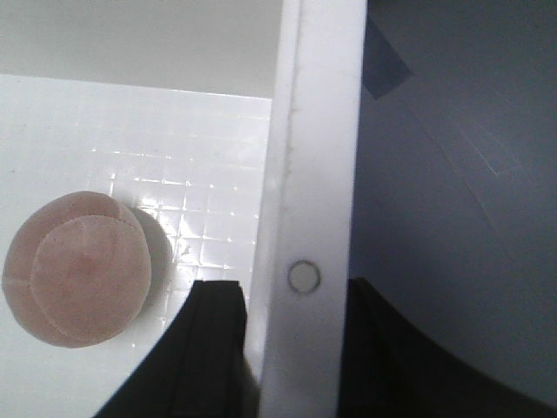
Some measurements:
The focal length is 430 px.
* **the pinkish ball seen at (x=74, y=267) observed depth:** 0.28 m
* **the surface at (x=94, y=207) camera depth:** 0.29 m
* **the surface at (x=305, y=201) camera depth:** 0.08 m
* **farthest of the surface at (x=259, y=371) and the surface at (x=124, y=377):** the surface at (x=124, y=377)
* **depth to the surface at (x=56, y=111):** 0.33 m
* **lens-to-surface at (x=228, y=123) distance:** 0.32 m
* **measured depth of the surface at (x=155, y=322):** 0.29 m
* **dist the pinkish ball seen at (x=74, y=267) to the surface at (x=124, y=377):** 0.08 m
